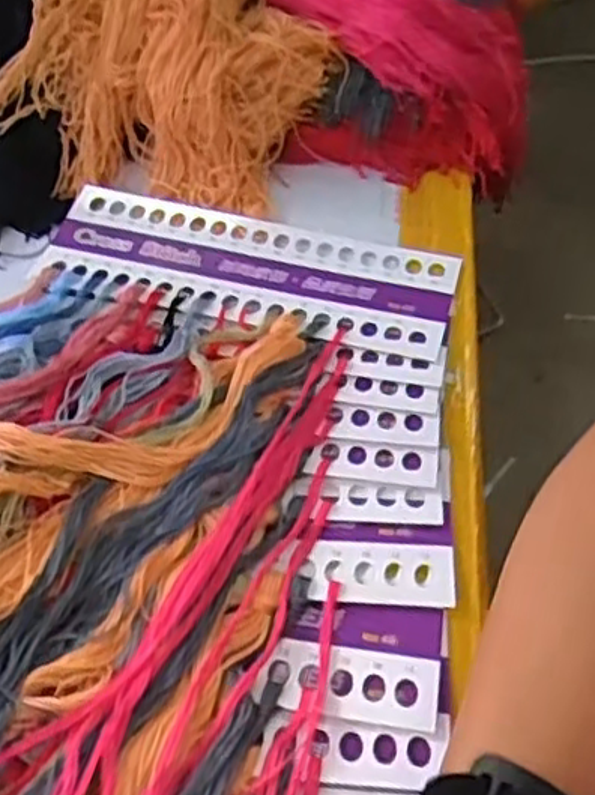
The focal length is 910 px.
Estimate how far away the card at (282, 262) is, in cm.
53.4
